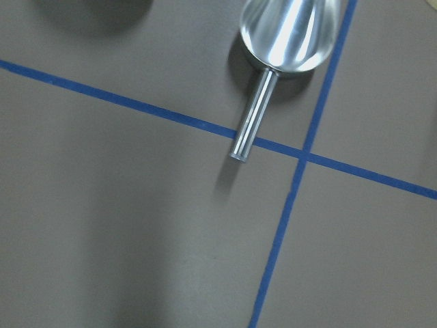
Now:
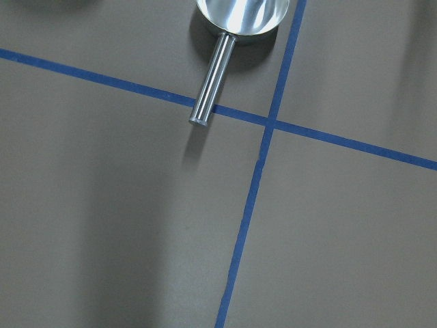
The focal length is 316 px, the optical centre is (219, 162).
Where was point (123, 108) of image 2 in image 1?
[157, 135]
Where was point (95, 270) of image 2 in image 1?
[122, 297]
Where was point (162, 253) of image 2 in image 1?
[190, 282]
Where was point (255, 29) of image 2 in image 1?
[295, 62]
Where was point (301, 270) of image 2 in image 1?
[327, 305]
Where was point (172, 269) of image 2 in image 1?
[199, 299]
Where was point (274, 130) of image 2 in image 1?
[308, 162]
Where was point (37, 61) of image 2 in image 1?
[72, 84]
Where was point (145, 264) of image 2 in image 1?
[172, 292]
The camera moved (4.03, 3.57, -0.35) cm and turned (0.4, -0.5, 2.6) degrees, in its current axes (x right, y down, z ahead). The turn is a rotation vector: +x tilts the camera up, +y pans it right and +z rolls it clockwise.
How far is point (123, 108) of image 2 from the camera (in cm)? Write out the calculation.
In image 1: (157, 135)
Lens distortion: small
Without the rotation = (157, 135) rotated by (-0.4, 0.5, -2.6) degrees = (159, 140)
Parallax in x = 159 - 123 = 36 px
Pixels from centre = 159 - 219 = -60 px
Depth = (focal length × move right - pixels from centre × move ahead) / parallax = (316 × 4.03 - (-60) × (-0.35)) / 36 = (1273.48 - 21) / 36 = 1252.48 / 36 = 34.8 cm
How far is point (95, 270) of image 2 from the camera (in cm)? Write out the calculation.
In image 1: (122, 297)
Lens distortion: small
Without the rotation = (122, 297) rotated by (-0.4, 0.5, -2.6) degrees = (131, 303)
Parallax in x = 131 - 95 = 36 px
Pixels from centre = 131 - 219 = -88 px
Depth = (focal length × move right - pixels from centre × move ahead) / parallax = (316 × 4.03 - (-88) × (-0.35)) / 36 = (1273.48 - 30.8) / 36 = 1242.68 / 36 = 34.5 cm
